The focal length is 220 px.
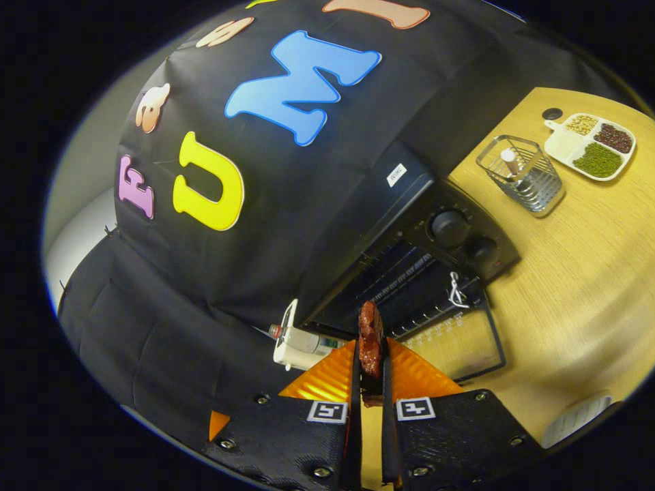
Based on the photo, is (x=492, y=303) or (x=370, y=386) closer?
(x=370, y=386)

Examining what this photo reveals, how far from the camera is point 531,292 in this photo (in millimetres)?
165

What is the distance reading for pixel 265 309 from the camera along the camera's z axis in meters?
0.96

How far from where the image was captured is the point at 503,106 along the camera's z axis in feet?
0.94

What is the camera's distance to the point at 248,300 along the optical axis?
3.063 ft

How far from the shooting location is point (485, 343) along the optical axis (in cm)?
18.1

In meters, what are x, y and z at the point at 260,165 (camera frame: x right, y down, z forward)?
(-0.185, -0.239, 0.533)

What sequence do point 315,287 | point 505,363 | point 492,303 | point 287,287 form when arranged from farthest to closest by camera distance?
point 287,287 → point 315,287 → point 492,303 → point 505,363

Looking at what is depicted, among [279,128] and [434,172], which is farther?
[279,128]

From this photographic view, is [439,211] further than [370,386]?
Yes

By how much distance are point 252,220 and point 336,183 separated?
0.29 meters

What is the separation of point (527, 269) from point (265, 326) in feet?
3.58

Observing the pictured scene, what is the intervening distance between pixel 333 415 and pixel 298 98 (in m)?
0.60

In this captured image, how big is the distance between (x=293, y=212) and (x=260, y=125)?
0.966 ft

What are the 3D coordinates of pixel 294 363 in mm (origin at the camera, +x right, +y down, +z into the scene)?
(-99, 339, 483)

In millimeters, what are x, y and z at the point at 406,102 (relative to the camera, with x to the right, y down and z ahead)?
(158, -374, 375)

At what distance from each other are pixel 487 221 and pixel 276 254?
652 mm

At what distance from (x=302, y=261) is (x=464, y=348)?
1.936 ft

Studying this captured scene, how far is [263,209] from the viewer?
0.62 m

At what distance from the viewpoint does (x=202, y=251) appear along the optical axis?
30.76 inches

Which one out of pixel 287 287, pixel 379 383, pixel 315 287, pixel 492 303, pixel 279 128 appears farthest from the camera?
pixel 287 287

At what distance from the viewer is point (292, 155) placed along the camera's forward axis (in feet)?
1.68

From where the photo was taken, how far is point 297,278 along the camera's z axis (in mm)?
796
